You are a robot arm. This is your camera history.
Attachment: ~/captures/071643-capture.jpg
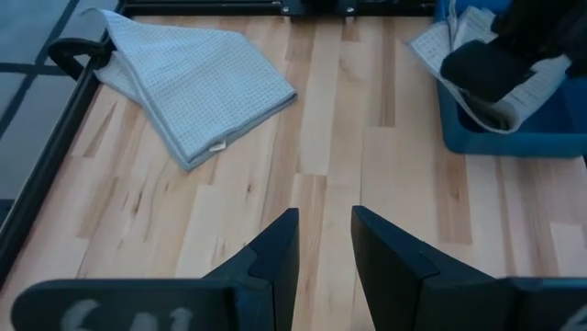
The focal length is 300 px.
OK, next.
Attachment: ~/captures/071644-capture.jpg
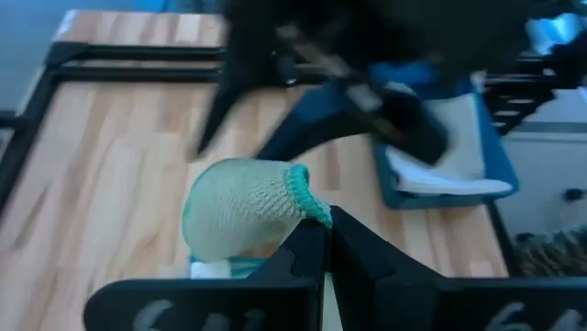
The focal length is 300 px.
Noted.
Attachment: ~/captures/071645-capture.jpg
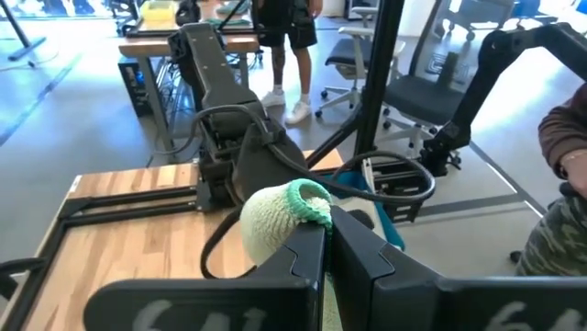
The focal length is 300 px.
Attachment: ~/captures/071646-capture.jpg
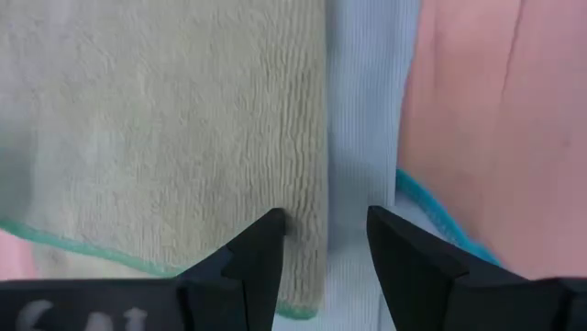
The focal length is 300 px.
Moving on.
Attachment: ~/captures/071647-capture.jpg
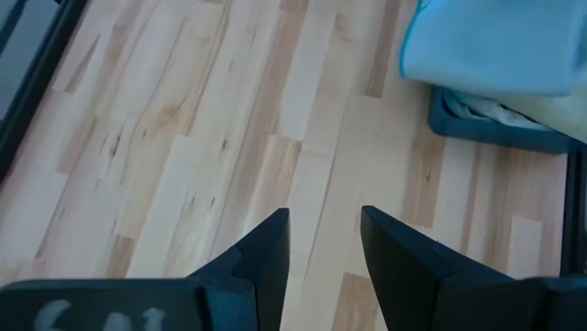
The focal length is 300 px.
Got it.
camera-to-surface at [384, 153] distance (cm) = 37.9
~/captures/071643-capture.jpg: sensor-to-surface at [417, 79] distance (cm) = 44.4
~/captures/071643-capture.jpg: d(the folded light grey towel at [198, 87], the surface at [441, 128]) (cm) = 37.2
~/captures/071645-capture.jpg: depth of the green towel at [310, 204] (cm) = 9.9
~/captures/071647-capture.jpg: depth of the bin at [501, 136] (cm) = 33.9
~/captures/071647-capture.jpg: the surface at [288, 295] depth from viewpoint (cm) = 35.0
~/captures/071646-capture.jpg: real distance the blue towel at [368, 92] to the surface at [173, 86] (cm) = 8.8
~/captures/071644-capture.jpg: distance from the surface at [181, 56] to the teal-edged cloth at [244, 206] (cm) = 53.5
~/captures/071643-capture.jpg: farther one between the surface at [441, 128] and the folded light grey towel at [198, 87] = folded light grey towel at [198, 87]
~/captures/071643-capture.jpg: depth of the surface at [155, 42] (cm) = 51.9
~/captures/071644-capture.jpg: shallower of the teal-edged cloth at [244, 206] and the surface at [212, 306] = surface at [212, 306]
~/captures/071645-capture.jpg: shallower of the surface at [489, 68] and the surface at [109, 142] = surface at [489, 68]
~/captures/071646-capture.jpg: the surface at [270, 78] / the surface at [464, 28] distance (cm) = 7.6
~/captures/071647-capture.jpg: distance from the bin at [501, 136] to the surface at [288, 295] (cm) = 30.8
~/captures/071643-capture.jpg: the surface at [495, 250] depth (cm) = 34.1
